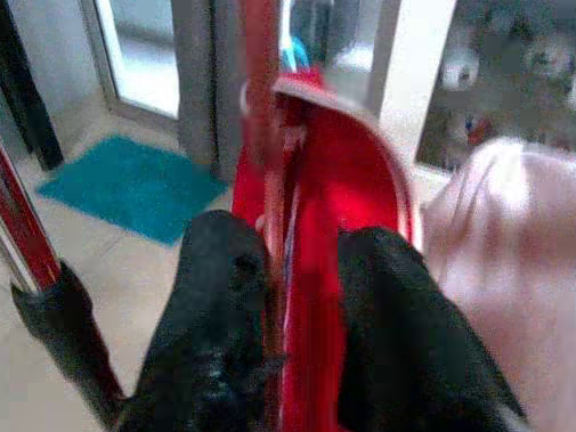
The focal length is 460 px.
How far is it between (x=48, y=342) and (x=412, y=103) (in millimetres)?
525

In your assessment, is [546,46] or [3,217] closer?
[3,217]

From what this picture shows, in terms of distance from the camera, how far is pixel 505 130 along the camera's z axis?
648 millimetres

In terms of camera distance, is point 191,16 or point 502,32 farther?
point 191,16

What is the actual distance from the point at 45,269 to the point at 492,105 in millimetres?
611

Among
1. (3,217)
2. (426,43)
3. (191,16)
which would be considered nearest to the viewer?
(3,217)

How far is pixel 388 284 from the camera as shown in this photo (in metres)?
0.075

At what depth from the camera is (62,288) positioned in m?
0.213

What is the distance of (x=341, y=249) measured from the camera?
9.4 centimetres

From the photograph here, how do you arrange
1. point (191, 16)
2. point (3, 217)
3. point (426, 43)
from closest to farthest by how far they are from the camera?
point (3, 217) < point (426, 43) < point (191, 16)

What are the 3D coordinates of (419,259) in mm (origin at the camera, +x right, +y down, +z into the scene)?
(23, 8, 84)

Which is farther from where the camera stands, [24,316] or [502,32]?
[502,32]

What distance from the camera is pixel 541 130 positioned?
627 mm

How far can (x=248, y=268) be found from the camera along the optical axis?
7.3cm

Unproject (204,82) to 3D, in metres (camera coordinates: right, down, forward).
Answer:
(-0.191, -0.307, 1.042)

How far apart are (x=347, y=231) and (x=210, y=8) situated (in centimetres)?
95.0

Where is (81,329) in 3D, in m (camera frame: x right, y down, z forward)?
(-0.104, 0.057, 0.230)

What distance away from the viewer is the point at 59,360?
235mm

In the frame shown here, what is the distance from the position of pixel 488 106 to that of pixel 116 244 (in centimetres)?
90.8

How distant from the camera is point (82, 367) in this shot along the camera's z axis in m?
0.244

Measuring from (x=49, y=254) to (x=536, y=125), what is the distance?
0.628 m

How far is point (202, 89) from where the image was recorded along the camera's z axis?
3.454ft
